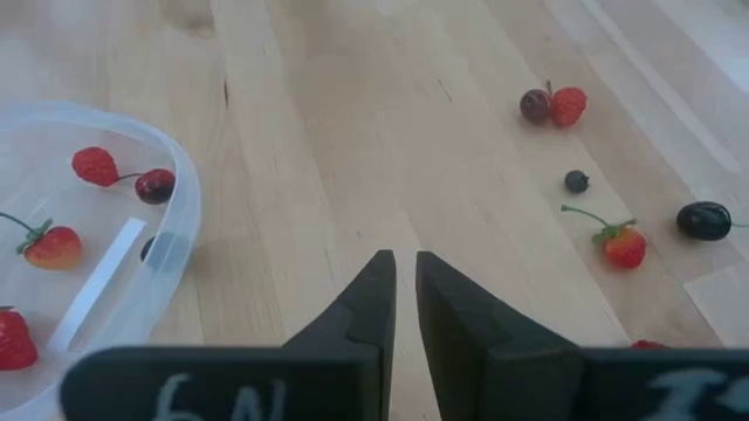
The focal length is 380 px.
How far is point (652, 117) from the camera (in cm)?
28.5
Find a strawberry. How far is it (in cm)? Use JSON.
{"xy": [19, 356], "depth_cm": 20.8}
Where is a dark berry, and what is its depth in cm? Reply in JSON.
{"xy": [534, 101], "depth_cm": 27.3}
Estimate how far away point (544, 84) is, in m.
0.30
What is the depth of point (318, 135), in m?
0.29
